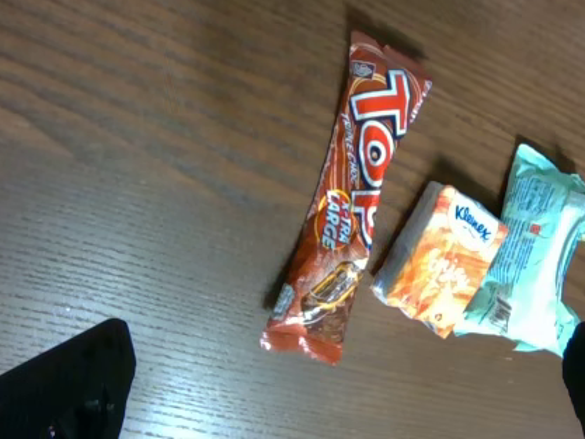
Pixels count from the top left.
lateral and vertical fingertip move to the red snack packet seen at <387, 87> (cm) = 2 right, 2 up
the red snack packet seen at <387, 87> approach depth from fingertips (cm) = 15
